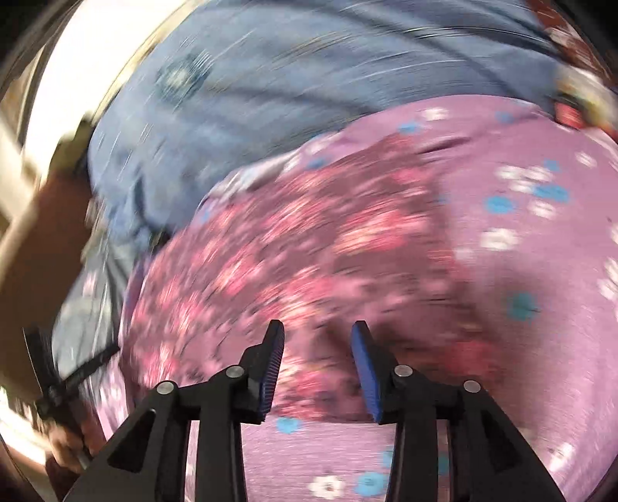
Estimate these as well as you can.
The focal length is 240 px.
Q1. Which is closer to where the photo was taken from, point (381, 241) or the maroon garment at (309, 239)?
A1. point (381, 241)

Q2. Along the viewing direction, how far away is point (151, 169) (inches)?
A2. 16.5 inches

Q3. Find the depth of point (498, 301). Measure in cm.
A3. 12.6 centimeters

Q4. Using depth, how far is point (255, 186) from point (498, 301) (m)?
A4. 0.353 meters

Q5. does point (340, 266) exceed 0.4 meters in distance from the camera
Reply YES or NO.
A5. NO

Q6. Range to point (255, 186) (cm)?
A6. 35.8 centimeters

